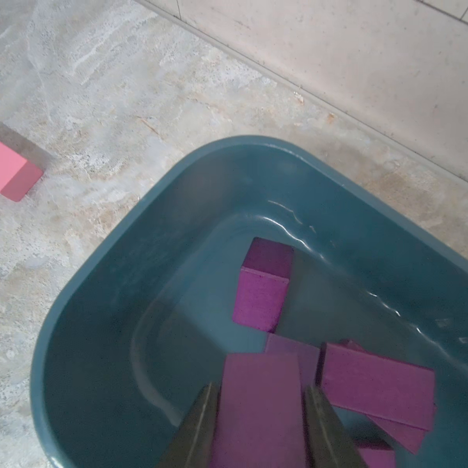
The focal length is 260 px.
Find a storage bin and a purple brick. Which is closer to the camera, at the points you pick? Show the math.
Storage bin: at (124, 263), depth ≈ 13.4 cm
Purple brick: at (260, 421), depth ≈ 7.1 cm
Depths: 7.1 < 13.4
Answer: purple brick
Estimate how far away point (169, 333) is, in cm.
17.3
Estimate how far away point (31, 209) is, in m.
0.199
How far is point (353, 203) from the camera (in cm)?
13.6
